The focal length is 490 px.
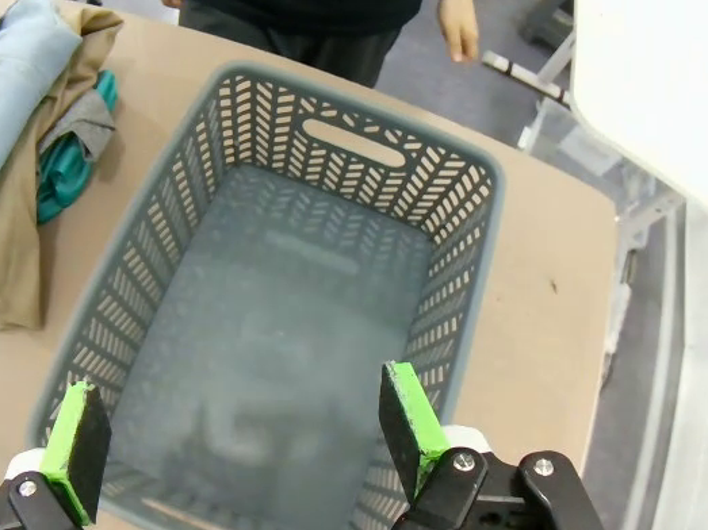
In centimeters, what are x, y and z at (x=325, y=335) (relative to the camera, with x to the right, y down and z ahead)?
(-2.3, 5.7, 39.4)

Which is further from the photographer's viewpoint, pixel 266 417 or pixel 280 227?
pixel 280 227

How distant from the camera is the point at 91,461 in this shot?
0.333 feet

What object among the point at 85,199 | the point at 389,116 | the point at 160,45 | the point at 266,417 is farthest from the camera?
the point at 160,45

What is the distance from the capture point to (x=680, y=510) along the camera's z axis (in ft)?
3.64

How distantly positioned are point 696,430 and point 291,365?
1.46 metres

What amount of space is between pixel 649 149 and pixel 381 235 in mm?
426

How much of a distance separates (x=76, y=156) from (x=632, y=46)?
0.81m

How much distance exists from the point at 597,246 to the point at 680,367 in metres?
1.35

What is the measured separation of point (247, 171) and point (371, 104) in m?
0.15

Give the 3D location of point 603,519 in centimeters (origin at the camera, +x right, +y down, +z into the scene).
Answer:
(76.6, 78.0, 123.2)

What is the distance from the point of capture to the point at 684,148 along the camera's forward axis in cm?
60.4

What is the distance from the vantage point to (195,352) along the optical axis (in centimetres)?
36.9

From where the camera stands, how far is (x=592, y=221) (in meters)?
0.49

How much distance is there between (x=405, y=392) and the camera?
114 millimetres

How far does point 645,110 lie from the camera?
608 millimetres

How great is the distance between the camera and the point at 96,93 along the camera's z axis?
1.198 feet

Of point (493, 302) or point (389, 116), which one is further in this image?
point (493, 302)

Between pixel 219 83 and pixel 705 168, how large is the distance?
2.258 ft

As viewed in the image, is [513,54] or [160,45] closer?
[160,45]

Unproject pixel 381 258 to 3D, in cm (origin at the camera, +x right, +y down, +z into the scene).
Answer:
(2.3, -0.5, 42.7)

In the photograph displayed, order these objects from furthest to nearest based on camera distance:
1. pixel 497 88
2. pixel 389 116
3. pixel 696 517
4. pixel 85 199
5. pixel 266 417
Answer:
1. pixel 497 88
2. pixel 696 517
3. pixel 85 199
4. pixel 266 417
5. pixel 389 116

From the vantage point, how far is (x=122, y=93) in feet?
1.45
